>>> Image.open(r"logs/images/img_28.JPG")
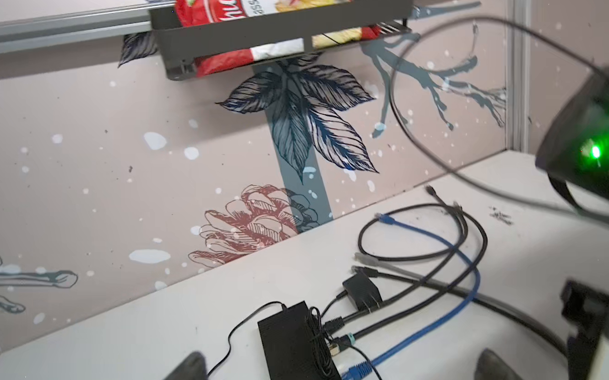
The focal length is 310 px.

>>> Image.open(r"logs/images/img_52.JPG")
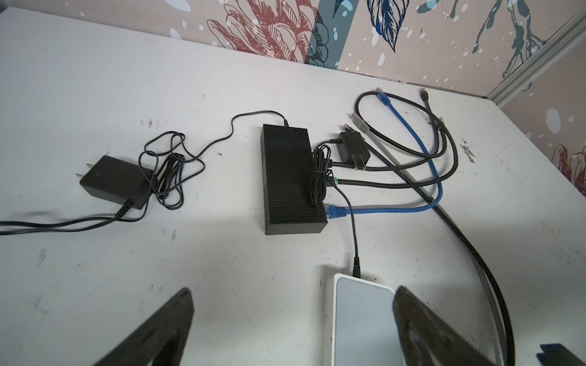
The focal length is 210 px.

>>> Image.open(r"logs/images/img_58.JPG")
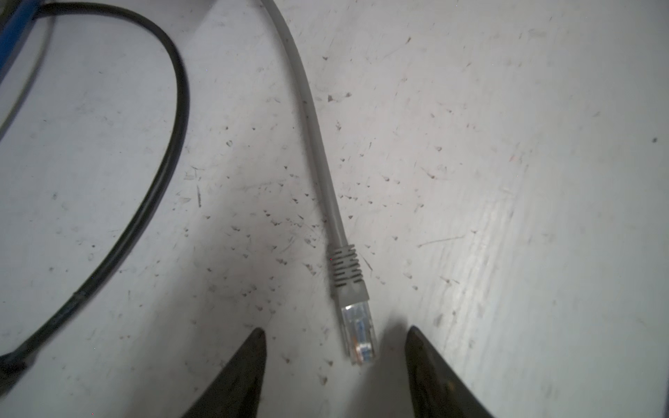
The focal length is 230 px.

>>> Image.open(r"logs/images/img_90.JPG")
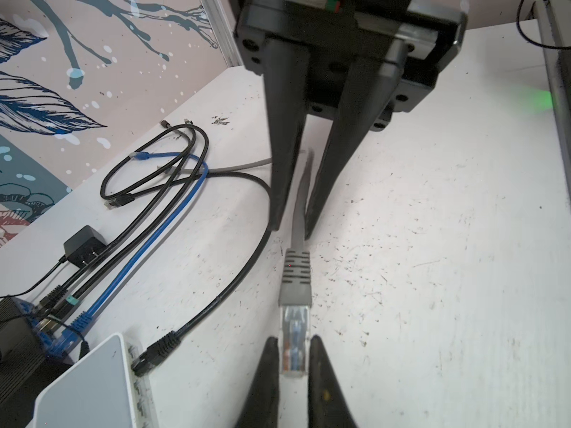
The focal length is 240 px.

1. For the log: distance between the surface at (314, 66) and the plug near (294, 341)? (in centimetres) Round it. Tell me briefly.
Roughly 11 cm in a straight line.
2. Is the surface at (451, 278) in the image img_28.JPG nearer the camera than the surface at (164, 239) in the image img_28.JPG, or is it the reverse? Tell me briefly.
The surface at (451, 278) in the image img_28.JPG is nearer the lens.
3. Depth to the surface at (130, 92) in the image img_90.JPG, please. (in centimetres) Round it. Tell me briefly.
The depth is 59 cm.
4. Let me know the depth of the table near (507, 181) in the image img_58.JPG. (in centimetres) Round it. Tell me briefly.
11 cm.
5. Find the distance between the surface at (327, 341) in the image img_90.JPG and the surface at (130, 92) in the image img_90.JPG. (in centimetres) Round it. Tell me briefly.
Best guess: 68 cm.
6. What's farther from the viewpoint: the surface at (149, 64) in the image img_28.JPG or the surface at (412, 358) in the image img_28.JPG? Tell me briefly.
The surface at (149, 64) in the image img_28.JPG lies farther out.
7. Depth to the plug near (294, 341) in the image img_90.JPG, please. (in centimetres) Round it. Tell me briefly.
Somewhere near 9 cm.
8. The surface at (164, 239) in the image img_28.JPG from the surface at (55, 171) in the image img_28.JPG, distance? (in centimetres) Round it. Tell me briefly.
Approximately 19 cm.
